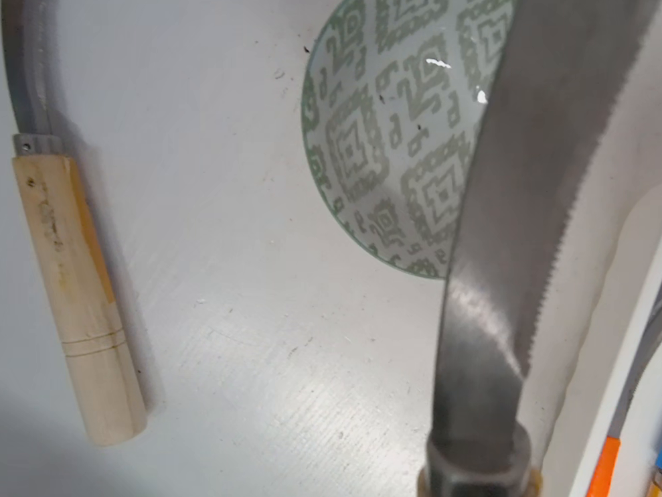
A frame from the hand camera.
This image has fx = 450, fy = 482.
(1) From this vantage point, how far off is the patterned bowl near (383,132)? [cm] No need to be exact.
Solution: 23 cm
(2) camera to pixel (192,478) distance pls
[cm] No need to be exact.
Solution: 28 cm
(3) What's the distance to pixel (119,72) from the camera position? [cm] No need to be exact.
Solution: 26 cm
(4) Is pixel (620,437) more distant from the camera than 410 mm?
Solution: no
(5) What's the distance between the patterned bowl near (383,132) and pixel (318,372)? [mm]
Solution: 130 mm
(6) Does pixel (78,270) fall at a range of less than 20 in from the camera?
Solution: yes
